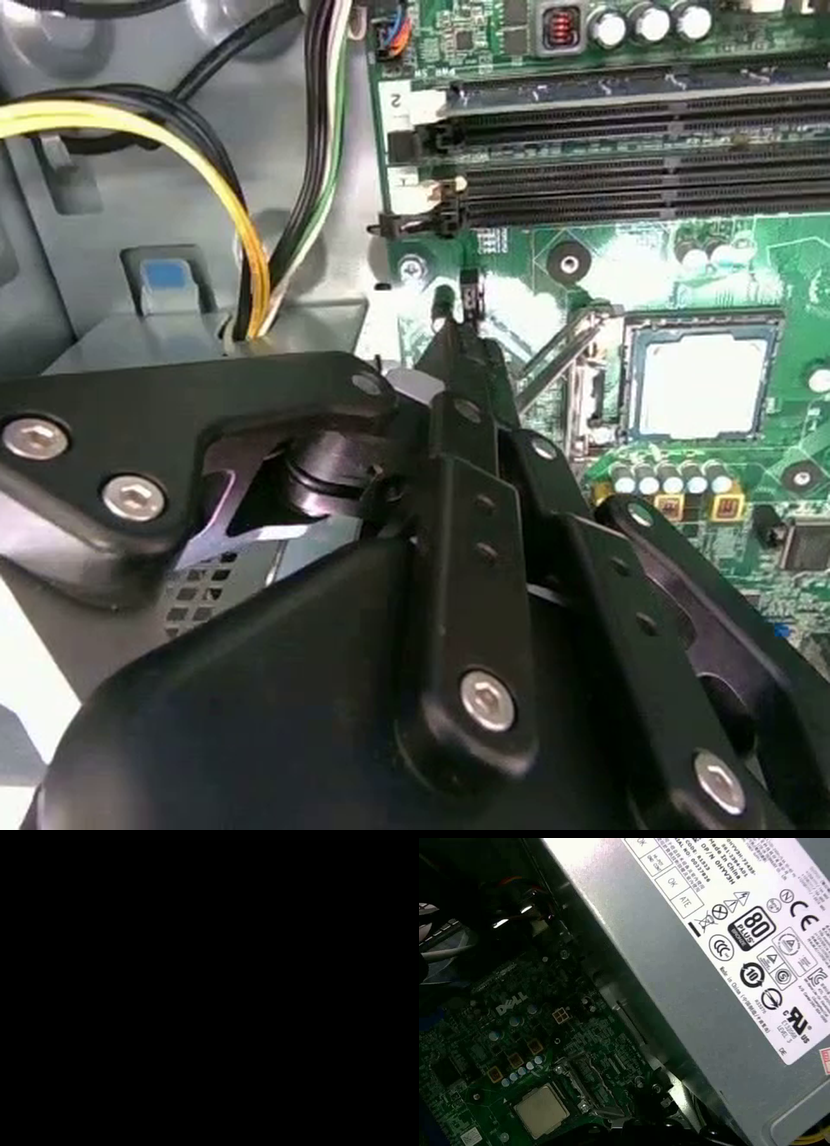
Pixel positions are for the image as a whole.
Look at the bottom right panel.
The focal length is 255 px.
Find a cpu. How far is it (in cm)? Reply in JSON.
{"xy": [541, 1110], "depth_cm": 19.3}
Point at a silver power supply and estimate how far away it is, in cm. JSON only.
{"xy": [708, 966], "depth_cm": 6.9}
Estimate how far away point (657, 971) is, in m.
0.068
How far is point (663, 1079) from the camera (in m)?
0.209
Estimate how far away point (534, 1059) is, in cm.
19.3
